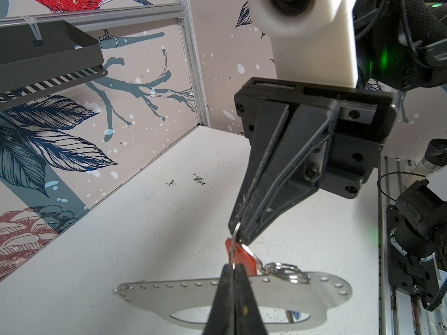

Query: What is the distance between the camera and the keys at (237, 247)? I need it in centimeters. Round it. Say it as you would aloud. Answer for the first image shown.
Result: eleven centimetres
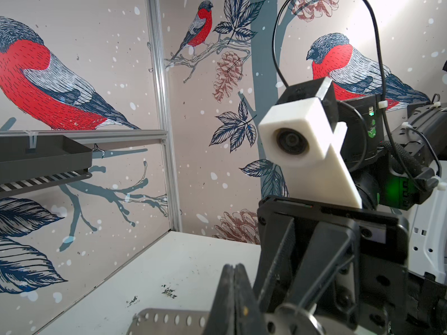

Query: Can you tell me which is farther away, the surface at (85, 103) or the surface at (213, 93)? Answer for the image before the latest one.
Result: the surface at (213, 93)
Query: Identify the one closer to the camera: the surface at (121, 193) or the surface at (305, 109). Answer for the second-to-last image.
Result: the surface at (305, 109)
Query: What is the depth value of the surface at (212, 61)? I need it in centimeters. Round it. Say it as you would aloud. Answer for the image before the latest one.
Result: seventy-four centimetres
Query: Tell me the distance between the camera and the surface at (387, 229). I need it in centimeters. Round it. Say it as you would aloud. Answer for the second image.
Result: eleven centimetres
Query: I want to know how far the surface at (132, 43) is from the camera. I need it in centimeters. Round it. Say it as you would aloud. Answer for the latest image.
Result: seventy-three centimetres
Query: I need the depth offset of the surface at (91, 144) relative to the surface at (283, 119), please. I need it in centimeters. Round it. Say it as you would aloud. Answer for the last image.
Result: fifty centimetres
